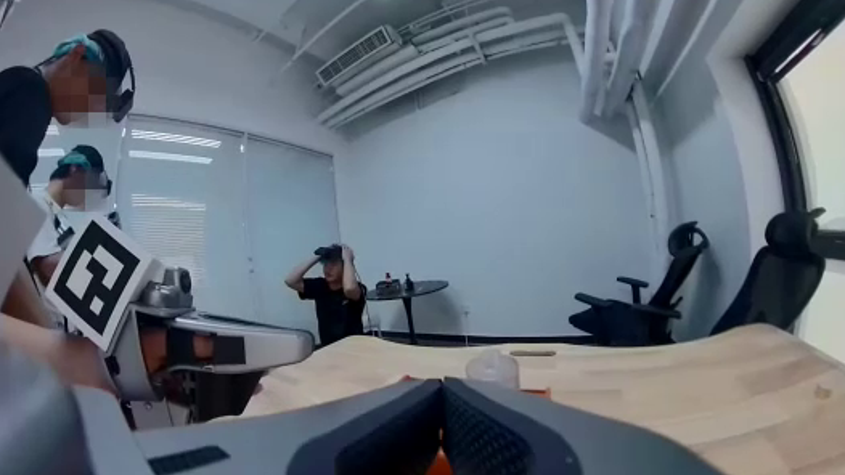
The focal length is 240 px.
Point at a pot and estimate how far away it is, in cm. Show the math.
Pixel: (492, 366)
Endpoints: (467, 362), (520, 372)
Size in the image = sqrt((520 - 467)^2 + (372 - 362)^2) = 54 px
Physical size: about 6.5 cm
Depth = focal length * physical size / size in the image = 240 * 6.5 / 54 = 28.9 cm
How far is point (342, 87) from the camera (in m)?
2.026
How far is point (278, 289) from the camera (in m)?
2.007
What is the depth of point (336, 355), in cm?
72.0
